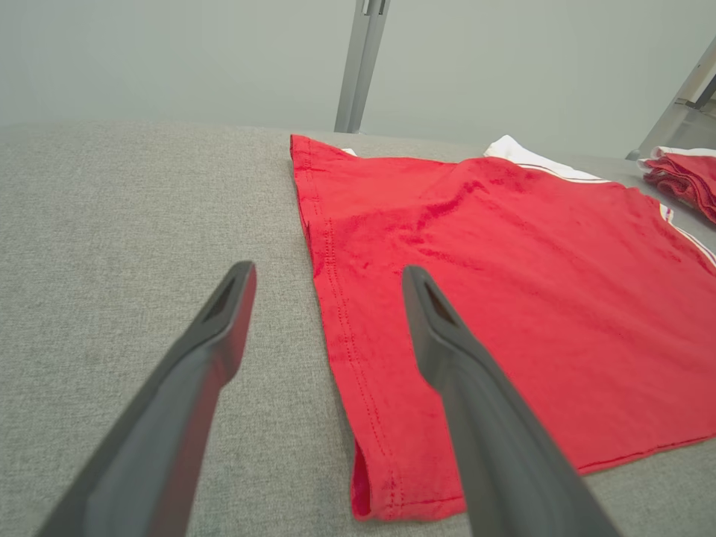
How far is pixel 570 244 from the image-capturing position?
1.124 feet

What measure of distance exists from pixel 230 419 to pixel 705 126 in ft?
14.05

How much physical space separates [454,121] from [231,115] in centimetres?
50.2

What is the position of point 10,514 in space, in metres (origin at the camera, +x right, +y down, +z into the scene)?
(-0.139, 0.100, 0.125)

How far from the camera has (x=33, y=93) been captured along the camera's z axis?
20.36 inches

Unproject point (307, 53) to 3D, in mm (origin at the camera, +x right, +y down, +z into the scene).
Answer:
(-90, -390, 633)

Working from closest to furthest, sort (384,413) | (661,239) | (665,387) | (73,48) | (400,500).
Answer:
(400,500)
(384,413)
(665,387)
(661,239)
(73,48)

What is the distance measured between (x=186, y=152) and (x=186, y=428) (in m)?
0.33

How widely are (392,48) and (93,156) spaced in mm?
595

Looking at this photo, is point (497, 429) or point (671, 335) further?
point (671, 335)

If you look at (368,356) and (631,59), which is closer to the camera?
(368,356)

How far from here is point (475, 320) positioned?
9.98 inches

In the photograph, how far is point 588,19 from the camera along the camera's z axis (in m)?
0.79

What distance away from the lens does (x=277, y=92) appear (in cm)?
66.2

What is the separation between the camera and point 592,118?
0.99 meters

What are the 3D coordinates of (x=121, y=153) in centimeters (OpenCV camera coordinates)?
(-22.1, -10.9, 31.0)

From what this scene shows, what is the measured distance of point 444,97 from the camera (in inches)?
31.54

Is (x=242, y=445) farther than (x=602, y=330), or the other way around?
(x=602, y=330)

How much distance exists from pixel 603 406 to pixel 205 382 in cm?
25.1

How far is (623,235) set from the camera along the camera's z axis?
1.242 ft

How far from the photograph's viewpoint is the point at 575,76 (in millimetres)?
880

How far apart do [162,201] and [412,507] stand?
0.850 feet

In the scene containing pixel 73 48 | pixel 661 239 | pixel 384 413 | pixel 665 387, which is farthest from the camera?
pixel 73 48
